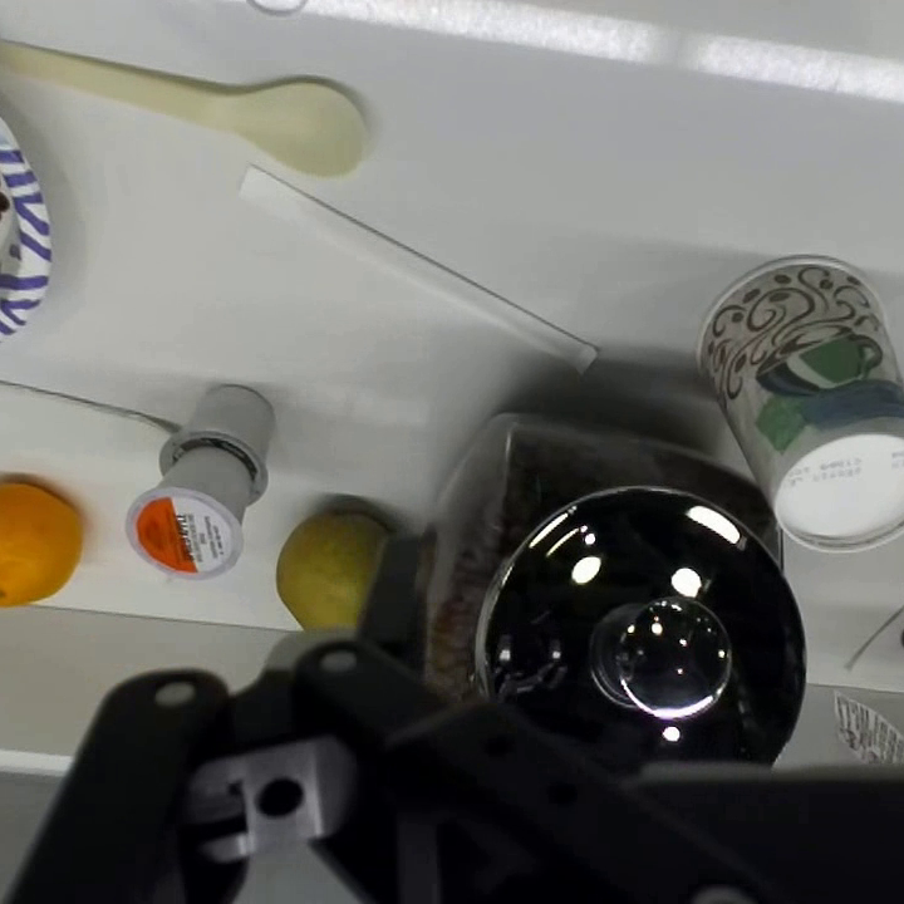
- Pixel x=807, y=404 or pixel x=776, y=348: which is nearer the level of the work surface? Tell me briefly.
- Of pixel x=807, y=404 and pixel x=776, y=348, pixel x=776, y=348 is lower.
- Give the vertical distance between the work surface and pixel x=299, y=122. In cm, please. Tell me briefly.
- Pixel x=299, y=122 is 0.0 cm above the work surface.
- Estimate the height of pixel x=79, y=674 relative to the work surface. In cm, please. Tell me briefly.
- Relative to the work surface, the height of pixel x=79, y=674 is 4.8 cm.
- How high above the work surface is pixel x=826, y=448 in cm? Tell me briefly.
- Measured up from the work surface, pixel x=826, y=448 is at 10.9 cm.
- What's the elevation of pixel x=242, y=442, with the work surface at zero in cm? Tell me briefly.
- Measured up from the work surface, pixel x=242, y=442 is at 4.4 cm.
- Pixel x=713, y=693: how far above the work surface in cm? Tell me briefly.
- Relative to the work surface, the height of pixel x=713, y=693 is 16.8 cm.
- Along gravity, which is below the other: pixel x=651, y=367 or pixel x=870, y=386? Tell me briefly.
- Of pixel x=651, y=367 and pixel x=870, y=386, pixel x=651, y=367 is lower.
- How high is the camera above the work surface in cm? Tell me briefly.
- The lens's height over the work surface is 38.5 cm.
